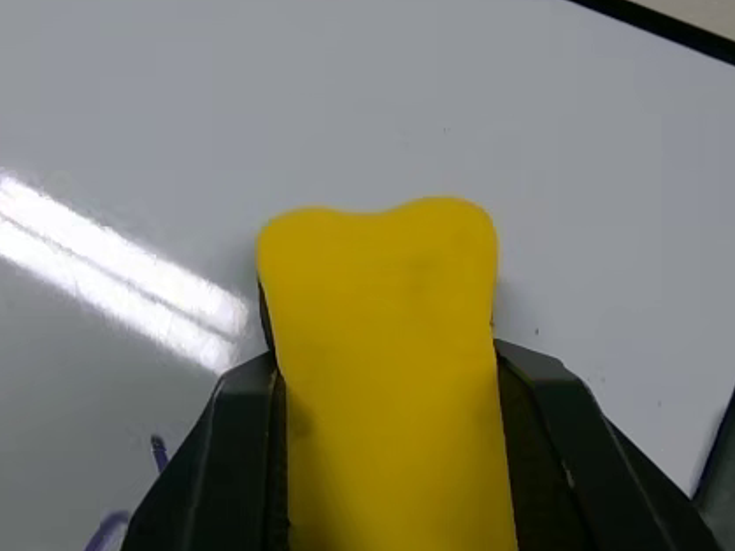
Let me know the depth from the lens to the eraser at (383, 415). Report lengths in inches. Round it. ~4 inches
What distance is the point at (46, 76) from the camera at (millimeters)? ~127 millimeters
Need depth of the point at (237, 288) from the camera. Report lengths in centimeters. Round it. ~12 centimeters
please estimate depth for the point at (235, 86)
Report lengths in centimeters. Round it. ~13 centimeters
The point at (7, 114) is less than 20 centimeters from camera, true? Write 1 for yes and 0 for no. 1
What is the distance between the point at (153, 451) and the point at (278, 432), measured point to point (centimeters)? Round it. ~3 centimeters
